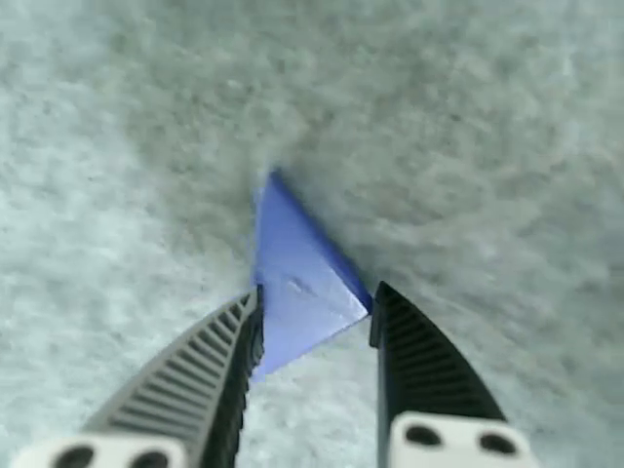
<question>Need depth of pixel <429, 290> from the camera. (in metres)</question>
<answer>0.121 metres</answer>
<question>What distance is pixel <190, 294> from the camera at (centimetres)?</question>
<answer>11.8 centimetres</answer>
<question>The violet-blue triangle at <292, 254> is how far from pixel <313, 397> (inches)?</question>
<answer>2.1 inches</answer>
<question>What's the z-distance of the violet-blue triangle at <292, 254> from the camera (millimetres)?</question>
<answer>109 millimetres</answer>
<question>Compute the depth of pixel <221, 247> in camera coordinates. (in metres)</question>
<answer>0.113 metres</answer>
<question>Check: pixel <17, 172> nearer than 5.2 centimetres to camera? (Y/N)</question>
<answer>N</answer>
